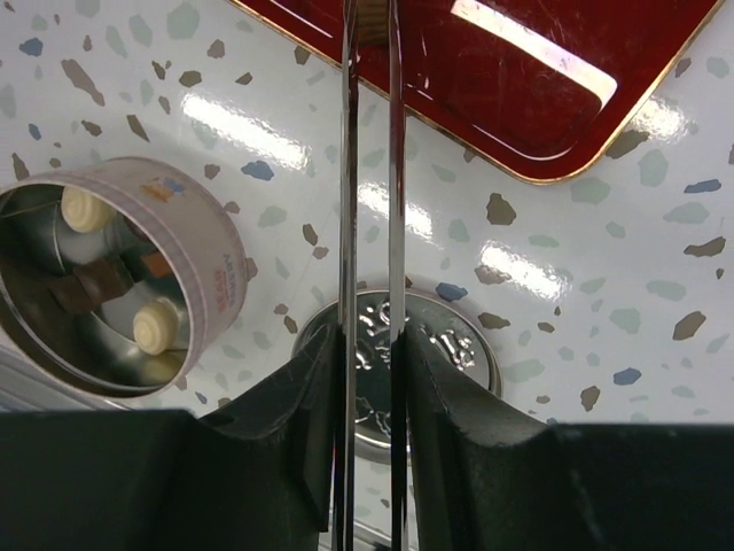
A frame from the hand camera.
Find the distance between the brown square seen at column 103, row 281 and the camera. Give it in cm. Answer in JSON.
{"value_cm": 28.2}
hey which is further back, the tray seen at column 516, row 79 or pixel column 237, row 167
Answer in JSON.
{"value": "pixel column 237, row 167"}
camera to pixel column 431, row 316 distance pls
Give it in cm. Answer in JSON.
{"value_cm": 28.1}
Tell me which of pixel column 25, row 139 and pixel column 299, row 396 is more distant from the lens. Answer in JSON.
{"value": "pixel column 25, row 139"}
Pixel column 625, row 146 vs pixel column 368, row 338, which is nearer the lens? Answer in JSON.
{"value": "pixel column 625, row 146"}
